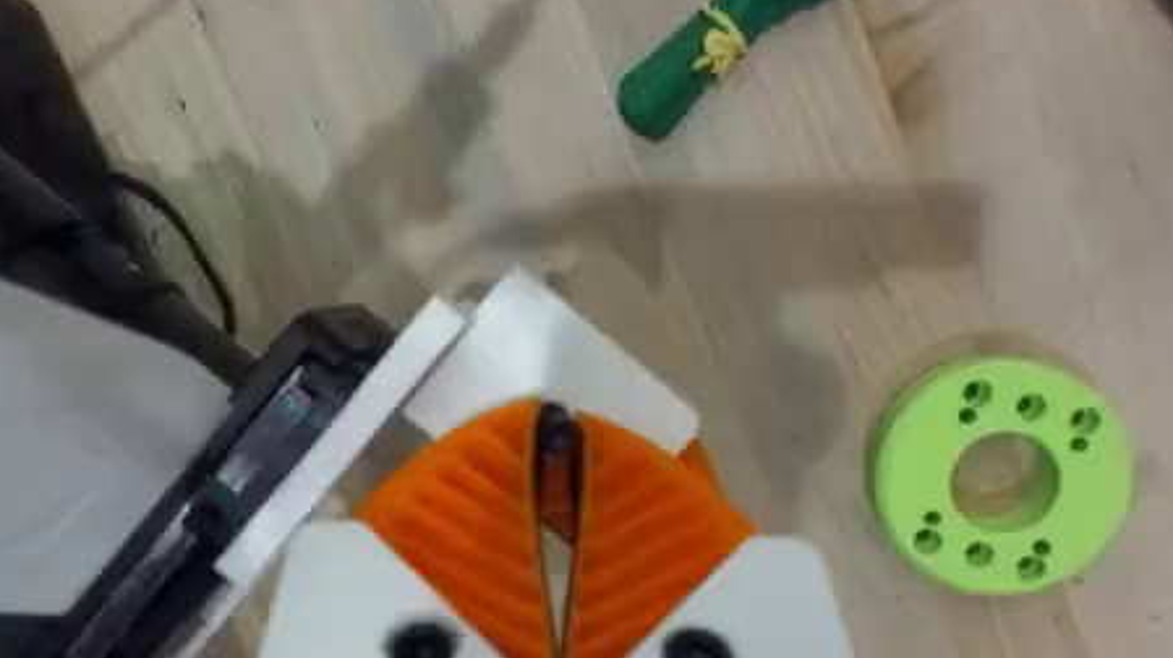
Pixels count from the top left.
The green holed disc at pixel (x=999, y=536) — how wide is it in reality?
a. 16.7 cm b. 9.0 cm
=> b
